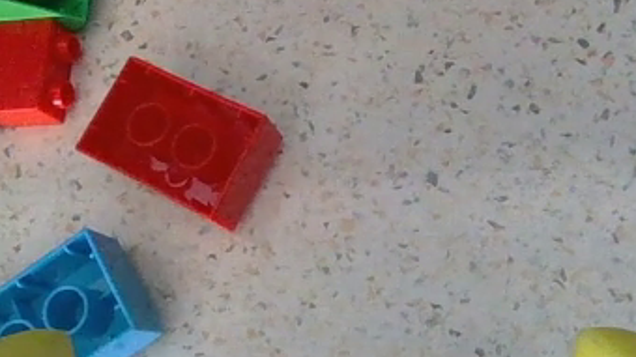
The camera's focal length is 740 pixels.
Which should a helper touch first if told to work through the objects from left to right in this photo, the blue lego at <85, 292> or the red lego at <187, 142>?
the blue lego
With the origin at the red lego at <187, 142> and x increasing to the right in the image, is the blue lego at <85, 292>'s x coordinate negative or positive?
negative
